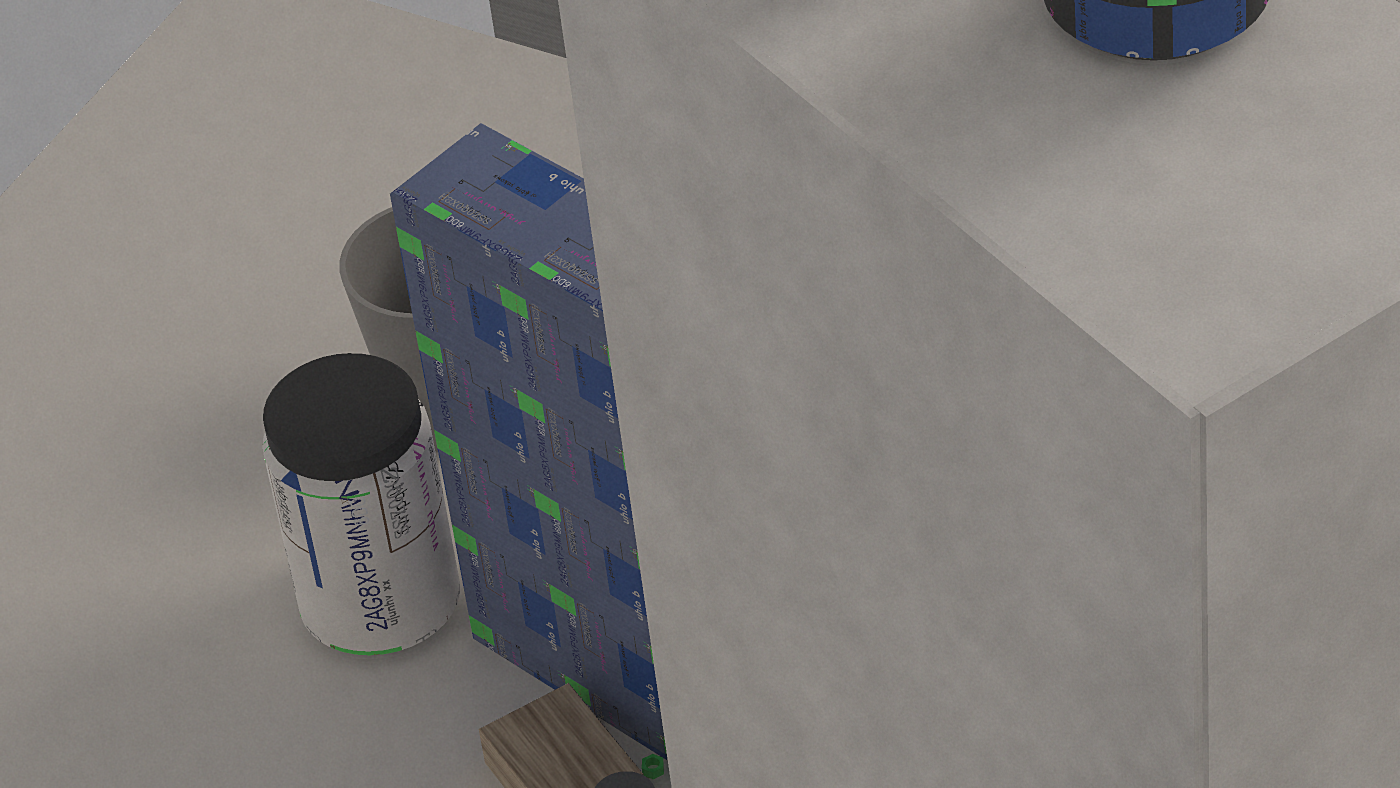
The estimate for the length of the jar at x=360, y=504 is 0.14 m.
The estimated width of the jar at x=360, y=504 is 0.07 m.
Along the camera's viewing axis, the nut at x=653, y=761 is 1.92 m out.
